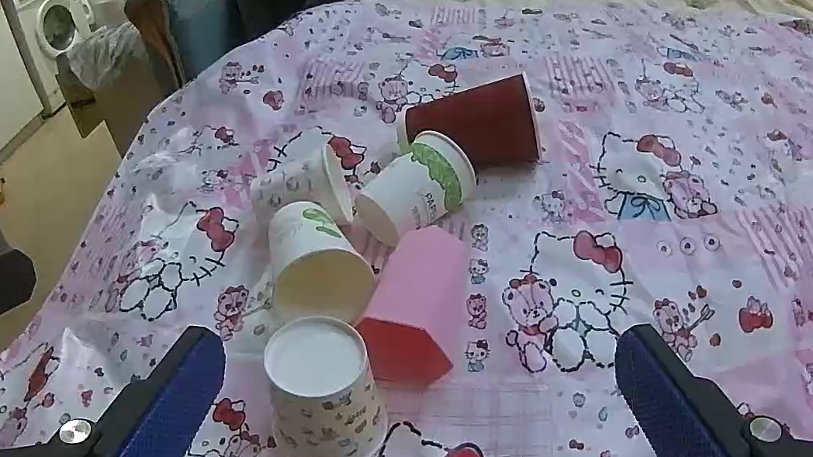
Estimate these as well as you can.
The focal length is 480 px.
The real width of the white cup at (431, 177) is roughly 5.9 cm.
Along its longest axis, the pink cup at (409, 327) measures 10.9 cm.
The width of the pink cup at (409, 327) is 5.9 cm.
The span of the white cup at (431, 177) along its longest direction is 9.9 cm.
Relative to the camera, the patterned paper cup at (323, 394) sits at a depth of 21.1 cm.
